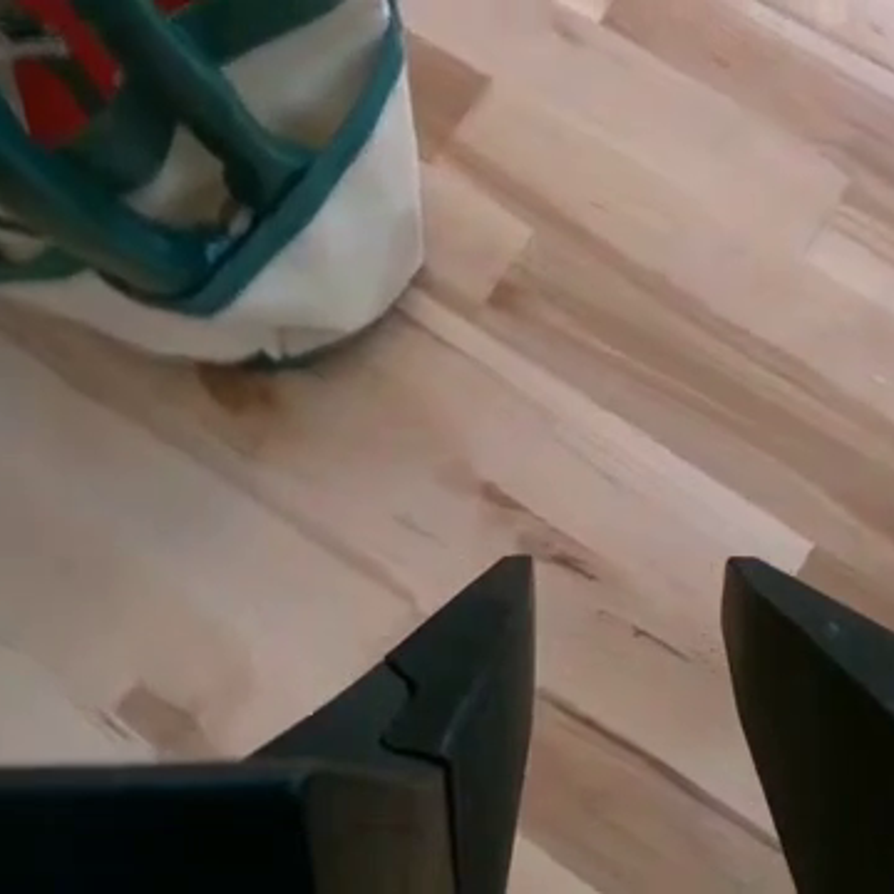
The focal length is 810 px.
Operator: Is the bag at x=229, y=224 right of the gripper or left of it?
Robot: The answer is left.
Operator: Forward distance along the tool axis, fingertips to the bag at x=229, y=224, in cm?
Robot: Roughly 9.9 centimetres.
